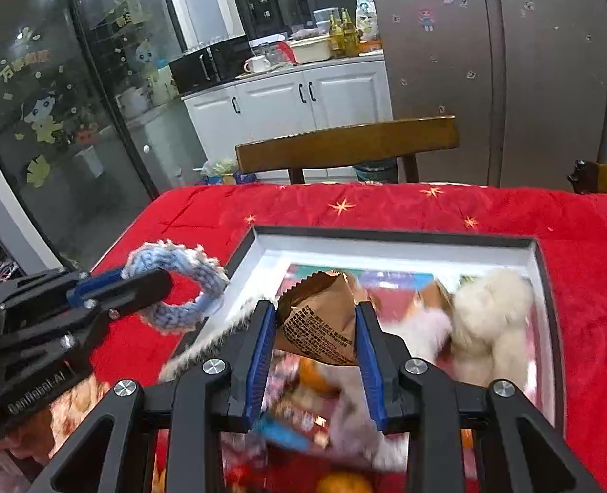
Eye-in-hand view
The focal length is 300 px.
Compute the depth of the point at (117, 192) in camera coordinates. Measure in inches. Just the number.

61.0

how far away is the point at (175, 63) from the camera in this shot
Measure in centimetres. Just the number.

156.0

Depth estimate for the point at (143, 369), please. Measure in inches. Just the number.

11.0

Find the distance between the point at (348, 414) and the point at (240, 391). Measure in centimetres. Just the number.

13.5

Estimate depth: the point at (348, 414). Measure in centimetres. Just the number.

17.5

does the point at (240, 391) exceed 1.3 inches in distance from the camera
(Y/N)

Y.

